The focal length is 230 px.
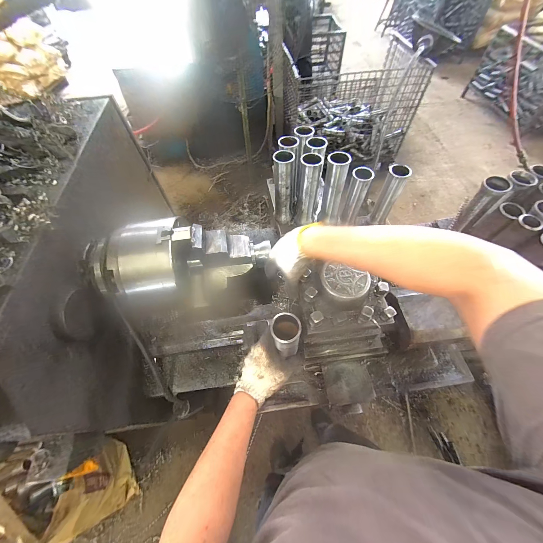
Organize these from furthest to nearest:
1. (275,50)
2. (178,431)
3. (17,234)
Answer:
1. (275,50)
2. (178,431)
3. (17,234)

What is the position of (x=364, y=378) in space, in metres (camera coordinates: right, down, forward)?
(0.199, 0.228, 0.495)

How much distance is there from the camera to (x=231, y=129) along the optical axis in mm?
2140

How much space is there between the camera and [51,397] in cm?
36.5

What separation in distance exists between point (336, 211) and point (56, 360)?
65.7 cm

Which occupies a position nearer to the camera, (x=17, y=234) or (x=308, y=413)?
(x=17, y=234)

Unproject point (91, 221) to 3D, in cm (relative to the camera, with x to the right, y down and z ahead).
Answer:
(-39.2, -11.0, 50.6)

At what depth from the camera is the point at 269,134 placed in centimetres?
198.2

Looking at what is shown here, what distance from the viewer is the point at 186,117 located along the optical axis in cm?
203.7

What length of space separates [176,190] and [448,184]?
2.351m

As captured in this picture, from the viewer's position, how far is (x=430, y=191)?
201.0 cm

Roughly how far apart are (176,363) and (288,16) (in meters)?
2.707

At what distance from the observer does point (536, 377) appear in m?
0.186

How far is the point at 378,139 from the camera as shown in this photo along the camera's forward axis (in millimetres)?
1945

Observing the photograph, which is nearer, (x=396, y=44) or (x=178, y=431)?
(x=178, y=431)

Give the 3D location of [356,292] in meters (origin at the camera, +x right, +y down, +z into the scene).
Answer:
(0.139, 0.035, 0.378)

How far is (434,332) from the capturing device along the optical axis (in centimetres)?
46.6

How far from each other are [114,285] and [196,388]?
0.343 meters

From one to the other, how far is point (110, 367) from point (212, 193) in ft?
6.151

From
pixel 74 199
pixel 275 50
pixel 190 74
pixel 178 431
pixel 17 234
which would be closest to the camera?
pixel 17 234

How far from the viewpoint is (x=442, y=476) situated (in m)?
0.222

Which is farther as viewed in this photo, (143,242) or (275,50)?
(275,50)

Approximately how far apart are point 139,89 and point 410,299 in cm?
241.8
